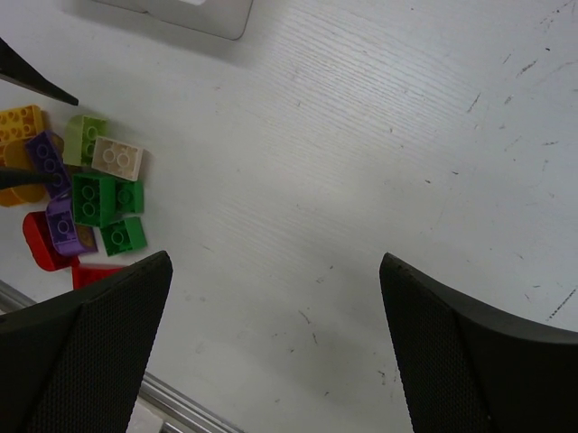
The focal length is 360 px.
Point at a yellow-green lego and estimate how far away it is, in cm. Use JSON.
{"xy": [83, 128], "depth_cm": 32.6}
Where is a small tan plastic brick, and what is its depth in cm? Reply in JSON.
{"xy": [117, 158], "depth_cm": 33.2}
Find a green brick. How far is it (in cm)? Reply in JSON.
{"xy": [123, 236], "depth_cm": 33.8}
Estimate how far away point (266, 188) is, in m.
0.323
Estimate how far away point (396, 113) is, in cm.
29.1
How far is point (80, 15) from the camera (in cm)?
34.5
